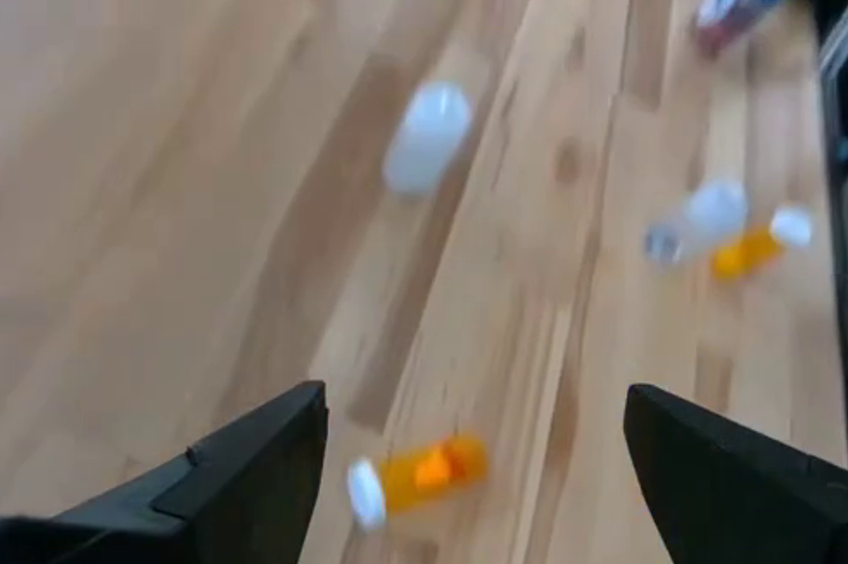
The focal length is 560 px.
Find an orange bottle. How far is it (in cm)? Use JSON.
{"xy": [408, 480], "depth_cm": 26.3}
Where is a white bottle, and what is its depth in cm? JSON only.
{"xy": [430, 133], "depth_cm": 28.7}
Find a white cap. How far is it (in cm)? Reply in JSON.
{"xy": [367, 490], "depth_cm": 23.9}
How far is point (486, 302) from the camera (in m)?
0.326
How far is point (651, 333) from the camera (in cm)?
36.2
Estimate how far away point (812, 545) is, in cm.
6.3
